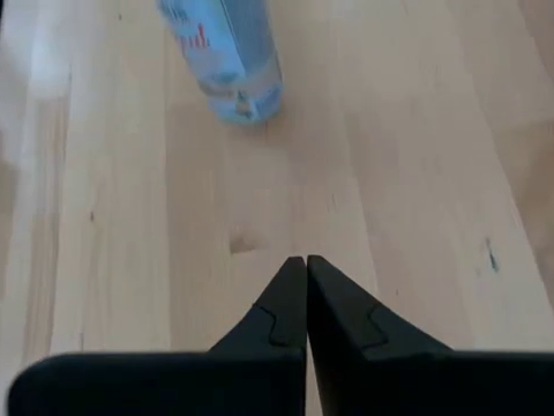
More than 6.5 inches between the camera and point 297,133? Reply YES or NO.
YES
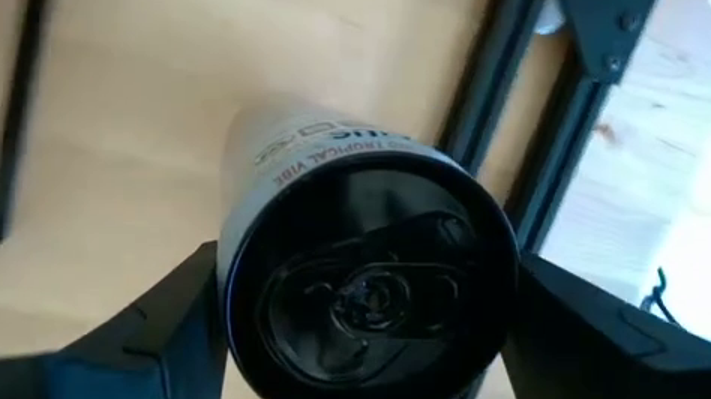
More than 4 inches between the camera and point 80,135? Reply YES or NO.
YES
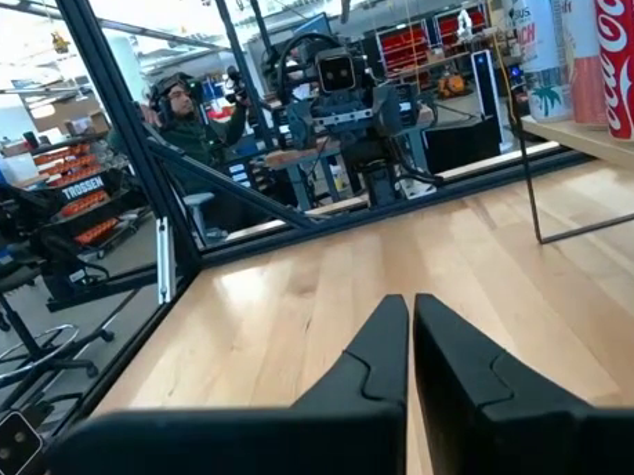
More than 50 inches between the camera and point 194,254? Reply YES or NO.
NO
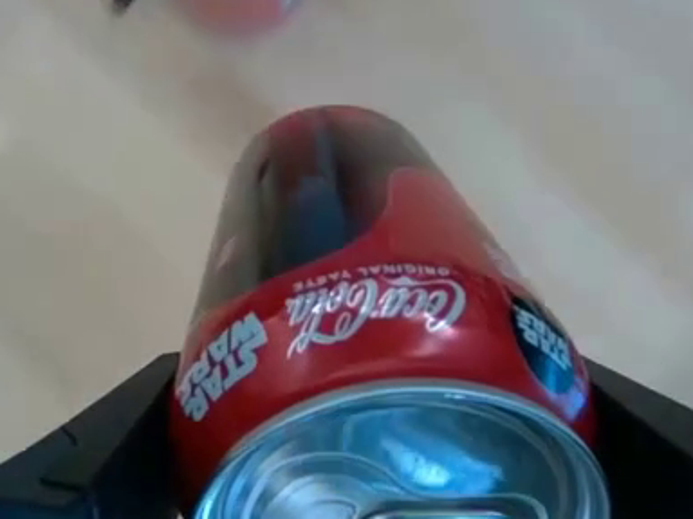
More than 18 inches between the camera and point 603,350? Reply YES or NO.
NO
